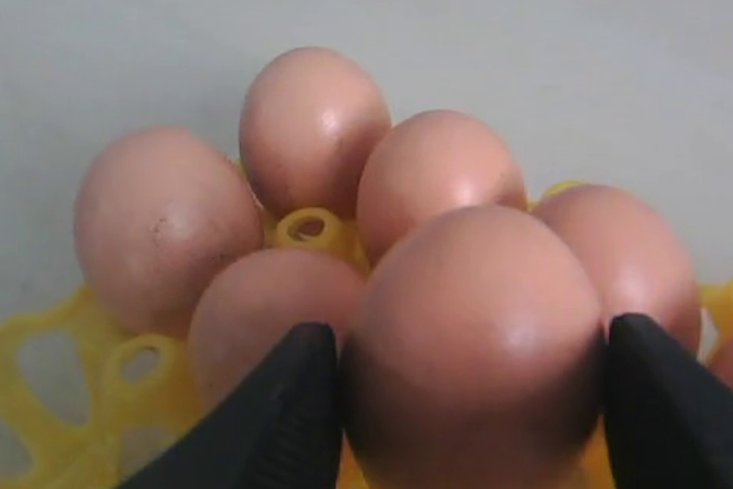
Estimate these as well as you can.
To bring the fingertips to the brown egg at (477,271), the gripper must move 1 mm to the right, 22 mm up and 7 mm back.
